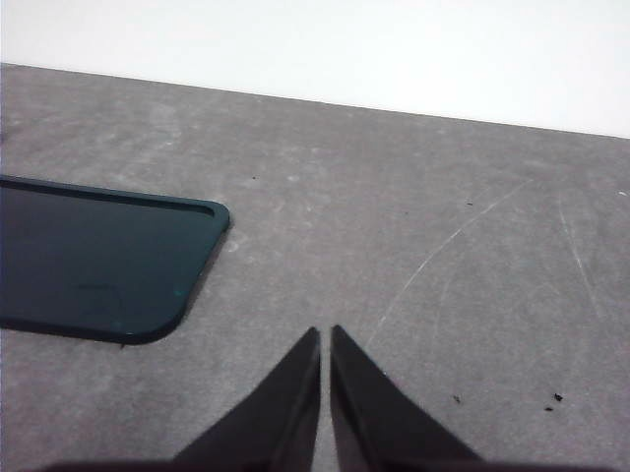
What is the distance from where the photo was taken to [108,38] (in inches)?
26.52

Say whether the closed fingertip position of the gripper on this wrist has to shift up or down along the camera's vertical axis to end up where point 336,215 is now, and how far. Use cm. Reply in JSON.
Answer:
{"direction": "up", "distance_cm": 4.7}

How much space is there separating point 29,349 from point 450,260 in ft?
0.99

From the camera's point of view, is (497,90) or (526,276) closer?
(526,276)

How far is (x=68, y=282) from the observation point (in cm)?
29.8

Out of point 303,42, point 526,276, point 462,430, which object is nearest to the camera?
point 462,430

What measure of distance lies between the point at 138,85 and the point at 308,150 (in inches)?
12.77

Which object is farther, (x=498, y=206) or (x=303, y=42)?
(x=303, y=42)

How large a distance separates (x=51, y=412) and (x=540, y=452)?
0.822 feet

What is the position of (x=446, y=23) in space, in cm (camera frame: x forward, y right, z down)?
(63.2, 17.5, -30.0)

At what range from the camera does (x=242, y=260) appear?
343 mm

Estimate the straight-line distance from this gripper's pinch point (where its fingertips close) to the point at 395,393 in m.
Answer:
0.04

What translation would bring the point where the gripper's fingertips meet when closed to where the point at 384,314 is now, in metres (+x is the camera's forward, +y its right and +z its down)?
(0.185, 0.042, 0.026)

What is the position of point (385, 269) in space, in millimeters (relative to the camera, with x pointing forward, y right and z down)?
(352, 50, 28)

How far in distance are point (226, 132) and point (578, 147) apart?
1.651 feet

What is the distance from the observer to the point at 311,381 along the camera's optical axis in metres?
0.10

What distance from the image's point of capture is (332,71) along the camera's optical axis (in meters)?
0.68

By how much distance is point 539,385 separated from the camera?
26.9cm

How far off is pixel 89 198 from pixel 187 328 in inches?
7.35

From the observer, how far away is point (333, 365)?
0.342 feet

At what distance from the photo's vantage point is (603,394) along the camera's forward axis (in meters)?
0.27

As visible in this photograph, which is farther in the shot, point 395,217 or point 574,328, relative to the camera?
point 395,217

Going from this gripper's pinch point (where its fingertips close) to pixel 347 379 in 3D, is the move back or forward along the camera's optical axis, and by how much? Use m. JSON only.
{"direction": "back", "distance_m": 0.032}

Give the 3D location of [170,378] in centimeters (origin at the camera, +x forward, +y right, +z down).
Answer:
(24.8, -8.4, 8.0)

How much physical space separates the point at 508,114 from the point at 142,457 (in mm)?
677

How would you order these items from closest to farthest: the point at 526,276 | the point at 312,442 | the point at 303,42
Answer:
the point at 312,442 < the point at 526,276 < the point at 303,42

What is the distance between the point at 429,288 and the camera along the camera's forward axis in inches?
13.26
